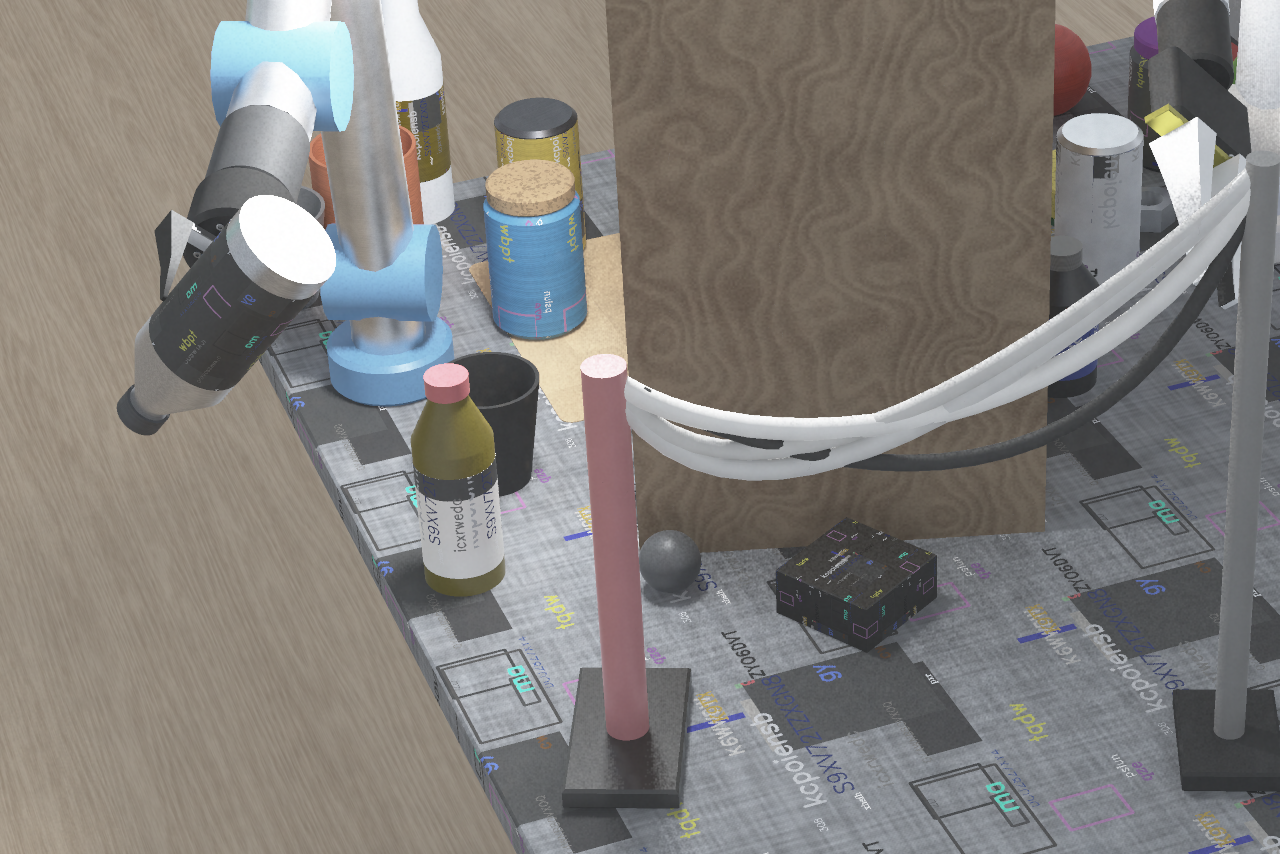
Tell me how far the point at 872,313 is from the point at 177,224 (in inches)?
18.76

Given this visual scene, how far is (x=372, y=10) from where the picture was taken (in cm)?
223.4

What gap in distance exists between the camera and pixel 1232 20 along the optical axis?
112.54 inches

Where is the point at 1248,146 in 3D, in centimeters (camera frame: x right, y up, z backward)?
(40.7, 18.8, -215.7)

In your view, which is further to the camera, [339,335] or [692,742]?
[339,335]

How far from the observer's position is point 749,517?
2.221 metres

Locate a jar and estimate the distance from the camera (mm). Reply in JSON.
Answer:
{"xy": [535, 249], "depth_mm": 2436}

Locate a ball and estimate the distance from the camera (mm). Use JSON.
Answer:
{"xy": [669, 561], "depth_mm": 2170}

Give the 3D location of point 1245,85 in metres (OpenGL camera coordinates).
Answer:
(0.466, 0.263, -2.480)

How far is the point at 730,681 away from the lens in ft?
6.923

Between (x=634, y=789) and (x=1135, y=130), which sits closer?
(x=634, y=789)

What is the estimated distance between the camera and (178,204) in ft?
13.254

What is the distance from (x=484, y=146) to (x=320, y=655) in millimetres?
1086

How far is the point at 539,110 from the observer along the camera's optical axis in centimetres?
254.4

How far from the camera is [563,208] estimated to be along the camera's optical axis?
2436 mm

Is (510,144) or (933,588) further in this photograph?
(510,144)

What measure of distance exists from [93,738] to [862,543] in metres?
1.196

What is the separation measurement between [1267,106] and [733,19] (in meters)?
0.623

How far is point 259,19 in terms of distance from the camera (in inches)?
82.41
